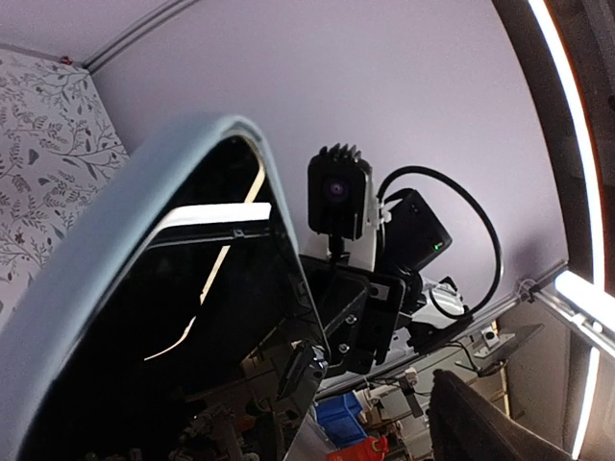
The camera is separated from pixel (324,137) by 26.1 inches.
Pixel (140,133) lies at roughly 24.8 inches from the camera.
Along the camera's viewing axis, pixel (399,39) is 24.3 inches out.
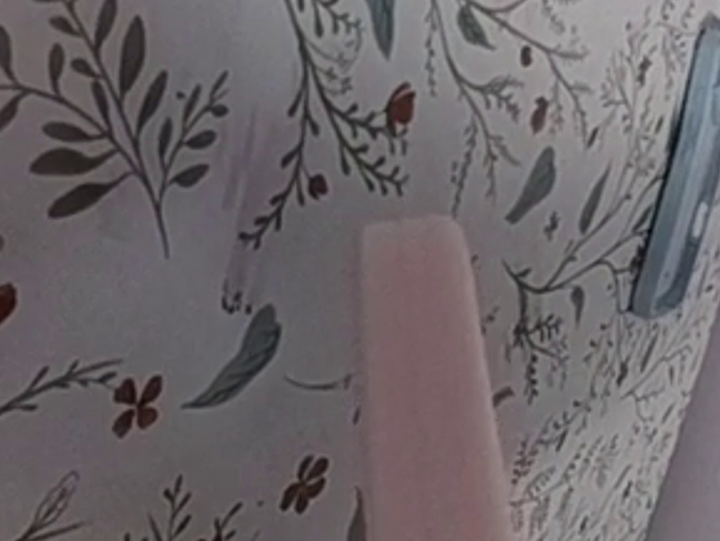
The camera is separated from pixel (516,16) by 8.7 inches.
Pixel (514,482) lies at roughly 13.4 inches from the camera.
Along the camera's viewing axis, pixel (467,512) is 2.6 inches out.
